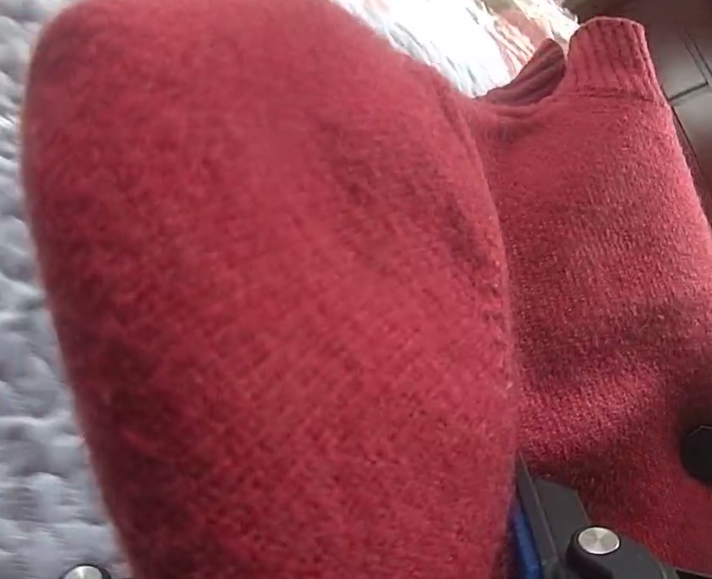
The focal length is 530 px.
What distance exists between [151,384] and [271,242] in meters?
0.025

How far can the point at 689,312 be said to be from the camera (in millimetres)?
159

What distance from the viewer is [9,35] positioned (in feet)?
0.562

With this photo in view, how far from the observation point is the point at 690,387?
156 millimetres

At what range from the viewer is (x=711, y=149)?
106.6cm

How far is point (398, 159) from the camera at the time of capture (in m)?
0.093

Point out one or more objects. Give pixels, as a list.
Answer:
- sweater (279, 339)

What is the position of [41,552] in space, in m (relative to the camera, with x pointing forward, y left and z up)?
(0.127, 0.100, -0.079)

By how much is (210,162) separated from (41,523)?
134mm

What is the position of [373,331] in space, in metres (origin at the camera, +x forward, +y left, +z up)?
(0.073, -0.002, -0.006)

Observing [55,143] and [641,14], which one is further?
[641,14]

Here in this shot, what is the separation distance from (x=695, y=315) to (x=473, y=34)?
0.893 meters

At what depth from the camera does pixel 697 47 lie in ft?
3.648

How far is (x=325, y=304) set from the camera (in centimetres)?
7.0

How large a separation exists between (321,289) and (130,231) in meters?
0.026

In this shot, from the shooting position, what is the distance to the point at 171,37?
7.1cm

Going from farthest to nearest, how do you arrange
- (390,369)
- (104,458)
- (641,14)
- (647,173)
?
1. (641,14)
2. (647,173)
3. (390,369)
4. (104,458)
